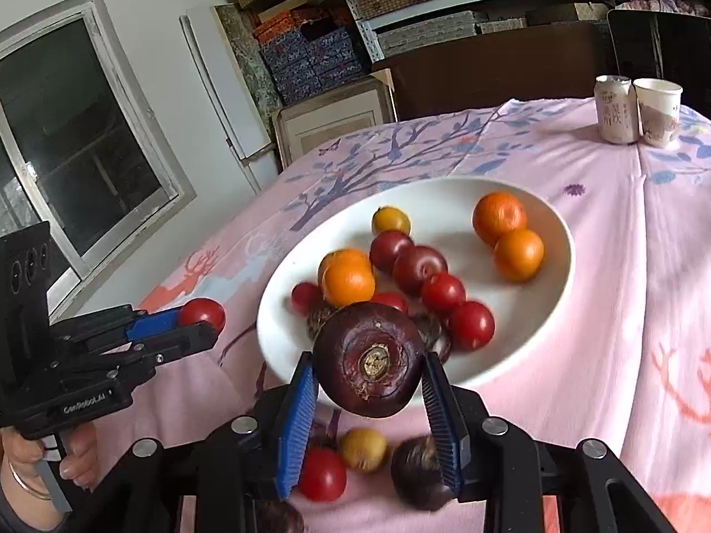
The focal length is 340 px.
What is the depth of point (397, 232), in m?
0.28
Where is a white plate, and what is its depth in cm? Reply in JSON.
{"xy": [438, 206], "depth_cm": 33.9}
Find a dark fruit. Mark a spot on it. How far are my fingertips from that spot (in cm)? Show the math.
Where the fingertips would meet: pixel (374, 370), depth ≈ 12.9 cm
Dark fruit: pixel (367, 349), depth ≈ 11.6 cm
Ahead = object depth − fingertip depth = 11.6 − 12.9 = -1.3 cm
Right of the fingertips ≈ -0.3 cm
Down from the fingertips ≈ -1.1 cm
Straight-line distance = √(ahead² + right² + down²) = √((-1.3)² + (-0.3)² + (-1.1)²) = 1.7 cm
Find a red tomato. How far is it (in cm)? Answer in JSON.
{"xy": [324, 474], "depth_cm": 15.8}
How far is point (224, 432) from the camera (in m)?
0.07
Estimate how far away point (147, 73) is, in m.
1.03
